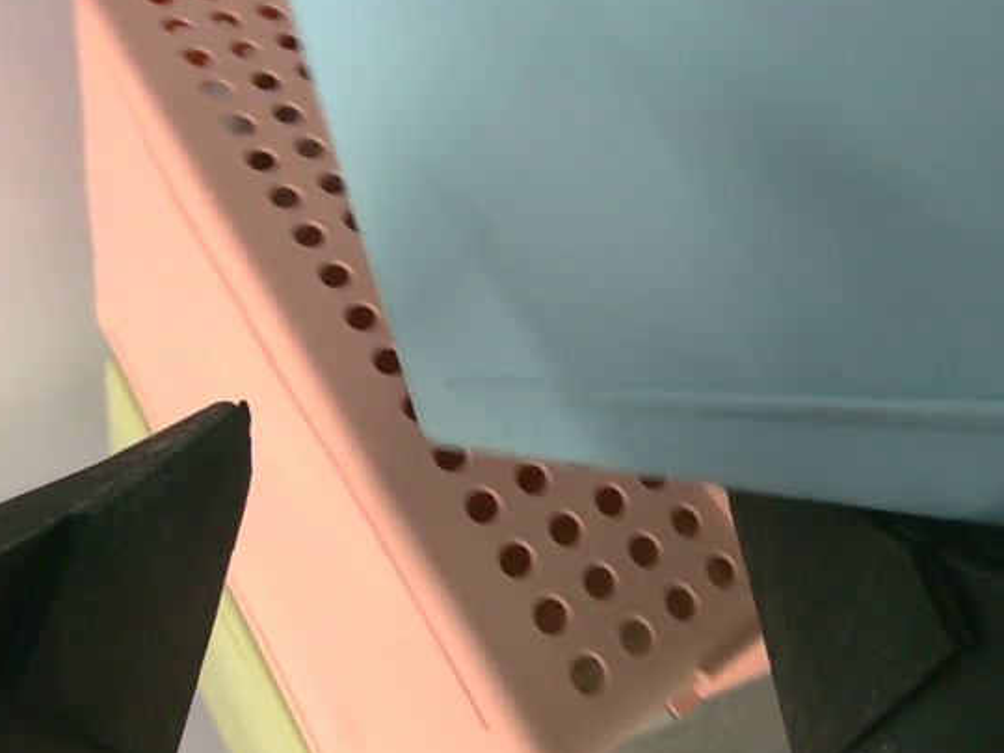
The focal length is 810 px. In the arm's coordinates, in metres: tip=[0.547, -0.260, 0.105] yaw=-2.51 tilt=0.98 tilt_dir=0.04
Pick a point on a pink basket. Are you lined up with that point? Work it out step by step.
Pink basket: pixel (497, 605)
Going straight down, the gripper lands at: (486, 419)
Error right in the image ≈ -0.010 m
Error up in the image ≈ -0.056 m
Image right, in the arm's axes = (cos(yaw), sin(yaw)) = (cos(-2.51), sin(-2.51)) = (-0.807, -0.590)
Image up, in the arm's axes = (-sin(yaw), cos(yaw)) = (0.590, -0.807)
Move = error right × image right + error up × image up = -0.010 × (-0.807, -0.590) + (-0.056) × (0.590, -0.807) = (-0.025, 0.051) m
New position = tip + move = (0.547, -0.260) + (-0.025, 0.051) = (0.522, -0.209) m
Length of the move = √((-0.025)² + 0.051²) = 0.057 m
Lined up (within 0.02 m)? 0.057 ≥ 0.02, so no
